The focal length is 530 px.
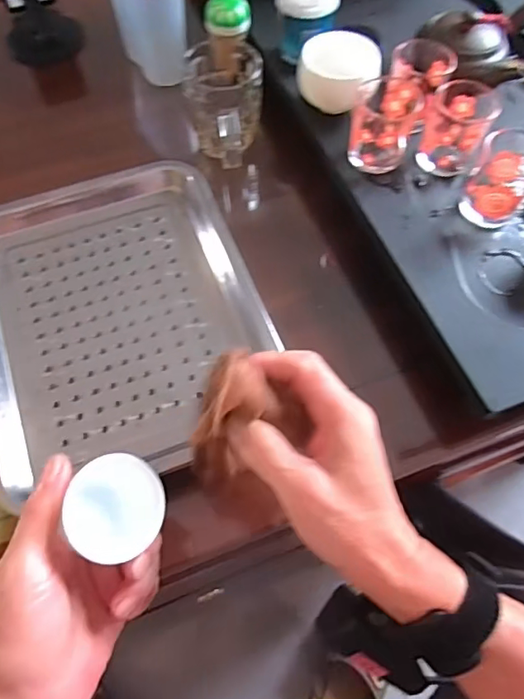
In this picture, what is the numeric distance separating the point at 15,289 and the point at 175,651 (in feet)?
2.11

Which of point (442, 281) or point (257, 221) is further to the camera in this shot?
point (257, 221)

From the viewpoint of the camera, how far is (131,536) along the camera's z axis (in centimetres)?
28.4

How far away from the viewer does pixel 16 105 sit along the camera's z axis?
63.9 centimetres

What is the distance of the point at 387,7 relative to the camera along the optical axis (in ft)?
2.24

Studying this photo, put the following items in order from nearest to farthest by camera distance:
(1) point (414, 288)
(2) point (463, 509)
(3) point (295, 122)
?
(1) point (414, 288) → (2) point (463, 509) → (3) point (295, 122)

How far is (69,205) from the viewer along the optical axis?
503 millimetres

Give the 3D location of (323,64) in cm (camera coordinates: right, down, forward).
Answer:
(5.9, -27.4, 50.7)

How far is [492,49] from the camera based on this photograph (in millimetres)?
548

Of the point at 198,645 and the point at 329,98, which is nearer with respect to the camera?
the point at 329,98

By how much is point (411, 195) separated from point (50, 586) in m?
0.43

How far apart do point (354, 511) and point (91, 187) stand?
1.309 feet

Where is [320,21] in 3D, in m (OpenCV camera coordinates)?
(0.059, -0.331, 0.532)

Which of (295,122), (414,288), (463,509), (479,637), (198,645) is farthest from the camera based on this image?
(198,645)

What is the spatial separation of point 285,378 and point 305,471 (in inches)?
2.17

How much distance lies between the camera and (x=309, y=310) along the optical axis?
1.689ft

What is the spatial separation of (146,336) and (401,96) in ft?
1.05

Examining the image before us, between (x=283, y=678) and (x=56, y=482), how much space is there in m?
0.69

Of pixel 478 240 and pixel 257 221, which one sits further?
pixel 257 221

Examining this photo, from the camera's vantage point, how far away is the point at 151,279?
478mm

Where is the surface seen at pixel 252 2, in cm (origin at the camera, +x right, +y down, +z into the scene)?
(-1.1, -38.3, 58.0)

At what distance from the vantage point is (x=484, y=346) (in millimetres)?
431

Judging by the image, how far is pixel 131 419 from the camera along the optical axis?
41.8 cm
